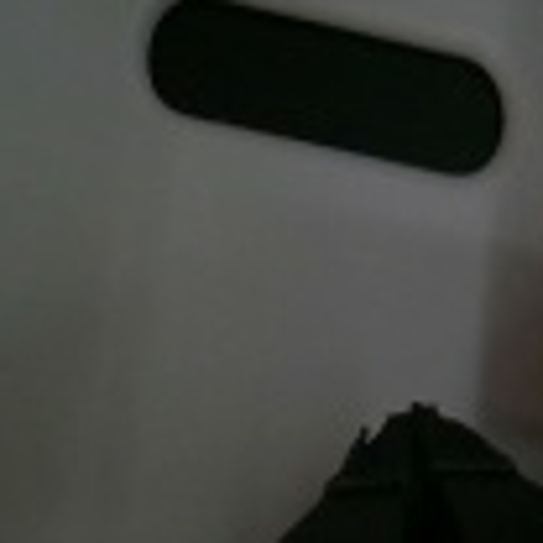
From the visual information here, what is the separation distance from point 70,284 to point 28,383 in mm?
20

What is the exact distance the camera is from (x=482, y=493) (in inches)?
4.08

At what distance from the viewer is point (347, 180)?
0.211 metres

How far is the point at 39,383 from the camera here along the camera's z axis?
20.1 cm

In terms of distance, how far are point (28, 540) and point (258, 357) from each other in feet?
0.203

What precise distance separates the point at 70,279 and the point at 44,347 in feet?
0.045

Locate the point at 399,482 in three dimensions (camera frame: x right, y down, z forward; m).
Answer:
(0.018, 0.022, 0.110)

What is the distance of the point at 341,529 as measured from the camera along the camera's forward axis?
99 mm

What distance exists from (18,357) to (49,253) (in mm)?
20

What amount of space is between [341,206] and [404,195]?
0.016 m

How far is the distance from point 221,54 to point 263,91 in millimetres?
13

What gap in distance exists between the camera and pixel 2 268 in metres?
0.207

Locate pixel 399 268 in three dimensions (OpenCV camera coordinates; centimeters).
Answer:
(3.3, 0.0, 20.5)

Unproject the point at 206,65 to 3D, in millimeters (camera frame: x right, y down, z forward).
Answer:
(-16, -40, 220)

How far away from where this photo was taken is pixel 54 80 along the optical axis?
0.710ft

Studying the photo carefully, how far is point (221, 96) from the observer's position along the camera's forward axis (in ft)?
0.714

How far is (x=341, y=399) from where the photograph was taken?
0.653 feet

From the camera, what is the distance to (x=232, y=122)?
21.5 cm
